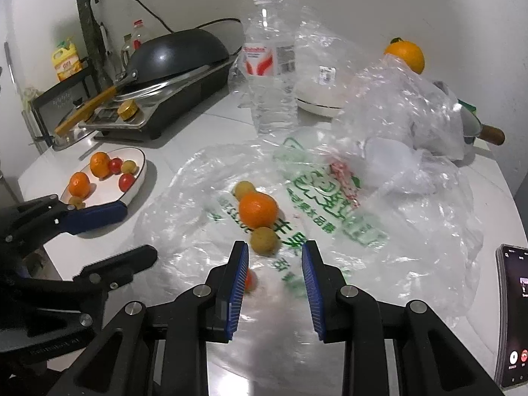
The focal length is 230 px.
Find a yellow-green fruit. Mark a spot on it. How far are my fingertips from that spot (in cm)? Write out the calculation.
Where the fingertips would meet: pixel (276, 250), depth ≈ 12.9 cm
Yellow-green fruit: pixel (264, 239), depth ≈ 20.0 cm
Ahead = object depth - fingertip depth = 20.0 - 12.9 = 7.1 cm
Right of the fingertips ≈ -1.0 cm
Down from the fingertips ≈ 1.0 cm
Straight-line distance = √(ahead² + right² + down²) = √(7.1² + (-1.0)² + 1.0²) = 7.2 cm
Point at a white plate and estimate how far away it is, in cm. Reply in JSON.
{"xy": [105, 192], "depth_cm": 29.5}
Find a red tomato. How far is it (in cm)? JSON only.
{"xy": [126, 180], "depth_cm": 27.6}
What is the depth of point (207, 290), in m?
0.08
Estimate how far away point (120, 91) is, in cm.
43.8
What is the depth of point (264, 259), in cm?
20.8
